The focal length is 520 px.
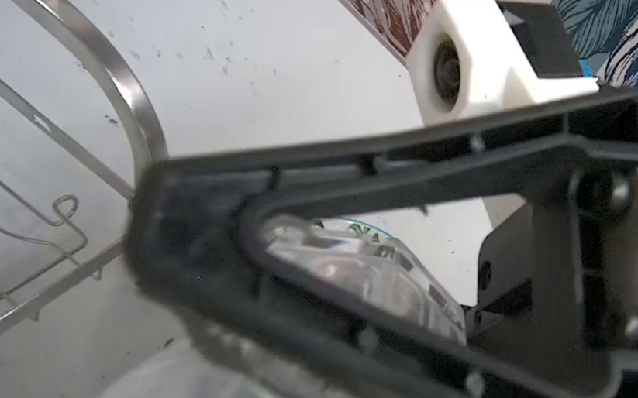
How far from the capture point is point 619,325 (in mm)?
73

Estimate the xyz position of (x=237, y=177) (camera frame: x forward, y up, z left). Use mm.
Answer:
(78, 2, 10)

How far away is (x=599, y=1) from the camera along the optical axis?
1.678 feet

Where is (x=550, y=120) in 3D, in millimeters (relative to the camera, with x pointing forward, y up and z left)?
(83, 13, -38)

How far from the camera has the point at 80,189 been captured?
1.385ft

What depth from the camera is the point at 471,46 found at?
153mm

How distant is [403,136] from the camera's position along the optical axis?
0.083 meters

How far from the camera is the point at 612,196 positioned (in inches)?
3.10

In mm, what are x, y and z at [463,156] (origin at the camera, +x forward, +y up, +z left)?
(84, 7, -23)

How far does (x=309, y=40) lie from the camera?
605 mm

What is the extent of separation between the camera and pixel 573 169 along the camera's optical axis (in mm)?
83

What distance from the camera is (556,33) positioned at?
6.22 inches
